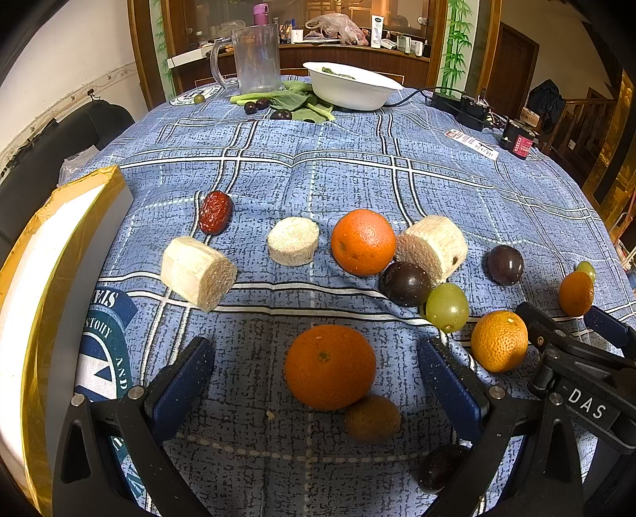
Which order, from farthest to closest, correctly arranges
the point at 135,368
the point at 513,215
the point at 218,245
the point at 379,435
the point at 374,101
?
the point at 374,101
the point at 513,215
the point at 218,245
the point at 135,368
the point at 379,435

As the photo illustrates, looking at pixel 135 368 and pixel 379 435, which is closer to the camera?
pixel 379 435

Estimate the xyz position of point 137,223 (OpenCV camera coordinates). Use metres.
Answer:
(-0.149, -0.037, 0.161)

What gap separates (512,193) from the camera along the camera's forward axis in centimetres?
19.7

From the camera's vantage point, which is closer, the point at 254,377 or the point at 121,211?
the point at 254,377

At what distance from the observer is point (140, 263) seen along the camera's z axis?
0.137 meters

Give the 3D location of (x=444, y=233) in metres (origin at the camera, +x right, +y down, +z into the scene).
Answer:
(0.064, -0.017, 0.110)

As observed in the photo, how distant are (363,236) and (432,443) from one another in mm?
104

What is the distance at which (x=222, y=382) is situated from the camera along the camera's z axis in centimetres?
9.8

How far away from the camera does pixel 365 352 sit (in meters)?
0.085

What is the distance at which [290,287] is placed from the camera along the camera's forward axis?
0.128 m

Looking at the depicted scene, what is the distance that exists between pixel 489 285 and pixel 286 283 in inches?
5.10

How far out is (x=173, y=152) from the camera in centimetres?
18.7

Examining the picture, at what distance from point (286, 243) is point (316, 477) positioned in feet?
0.381

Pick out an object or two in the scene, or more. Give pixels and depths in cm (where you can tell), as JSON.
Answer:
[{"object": "white bowl", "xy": [352, 90], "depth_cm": 25.3}, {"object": "red date", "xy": [215, 212], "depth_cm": 14.2}, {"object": "glass mug", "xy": [254, 58]}, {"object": "blue checked tablecloth", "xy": [318, 167], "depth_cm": 19.2}, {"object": "yellow-edged box", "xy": [48, 255]}, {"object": "kiwi", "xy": [372, 418], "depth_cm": 7.7}]

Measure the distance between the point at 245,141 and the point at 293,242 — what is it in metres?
0.154

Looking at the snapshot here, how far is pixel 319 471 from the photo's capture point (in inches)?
2.97

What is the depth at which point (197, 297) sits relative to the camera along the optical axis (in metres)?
0.103
